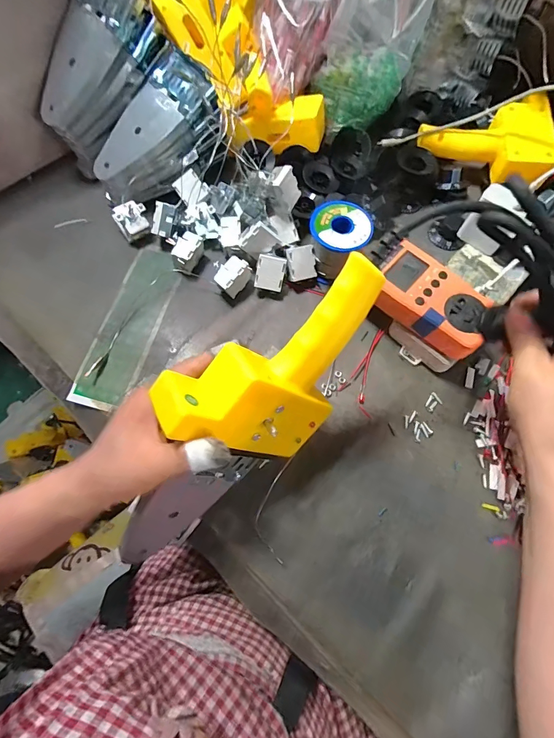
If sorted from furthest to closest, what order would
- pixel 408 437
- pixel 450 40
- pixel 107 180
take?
pixel 450 40 > pixel 107 180 > pixel 408 437

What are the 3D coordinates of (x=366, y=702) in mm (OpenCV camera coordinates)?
(74, 274, 292)

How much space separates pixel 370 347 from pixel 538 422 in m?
0.183

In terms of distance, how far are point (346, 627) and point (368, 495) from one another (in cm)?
10.9

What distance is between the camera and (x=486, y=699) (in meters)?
0.289

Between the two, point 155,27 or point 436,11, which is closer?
point 155,27

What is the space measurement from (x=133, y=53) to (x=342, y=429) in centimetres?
45.4

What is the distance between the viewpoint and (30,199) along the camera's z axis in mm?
437

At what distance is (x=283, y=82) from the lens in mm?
436

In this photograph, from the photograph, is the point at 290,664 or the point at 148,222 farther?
the point at 148,222

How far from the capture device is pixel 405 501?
0.337 metres

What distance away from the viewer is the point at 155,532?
0.996ft

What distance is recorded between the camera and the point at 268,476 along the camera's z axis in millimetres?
335

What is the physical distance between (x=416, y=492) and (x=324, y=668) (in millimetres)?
169

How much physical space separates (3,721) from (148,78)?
0.540 metres

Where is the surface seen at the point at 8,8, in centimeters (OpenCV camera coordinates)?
(-25.9, -34.8, 34.2)

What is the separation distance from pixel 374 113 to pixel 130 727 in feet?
2.025

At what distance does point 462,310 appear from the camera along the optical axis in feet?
1.113

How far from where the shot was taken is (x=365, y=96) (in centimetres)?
43.5

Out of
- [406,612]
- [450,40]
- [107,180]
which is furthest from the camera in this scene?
[450,40]

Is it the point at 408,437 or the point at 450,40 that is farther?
the point at 450,40

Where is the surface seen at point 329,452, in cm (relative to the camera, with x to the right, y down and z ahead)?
(5.2, 8.2, 34.8)

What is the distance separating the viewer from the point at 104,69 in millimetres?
376
